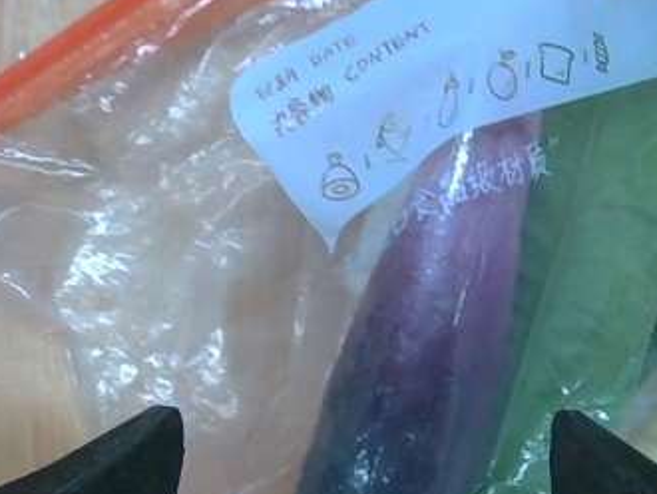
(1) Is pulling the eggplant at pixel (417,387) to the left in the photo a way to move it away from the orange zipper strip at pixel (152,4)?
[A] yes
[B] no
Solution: B
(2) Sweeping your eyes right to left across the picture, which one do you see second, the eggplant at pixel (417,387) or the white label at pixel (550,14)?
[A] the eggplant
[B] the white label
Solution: A
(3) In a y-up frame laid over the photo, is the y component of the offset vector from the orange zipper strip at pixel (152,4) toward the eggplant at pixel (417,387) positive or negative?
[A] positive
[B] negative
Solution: B
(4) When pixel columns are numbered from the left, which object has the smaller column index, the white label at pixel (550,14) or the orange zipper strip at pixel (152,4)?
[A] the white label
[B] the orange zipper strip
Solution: B
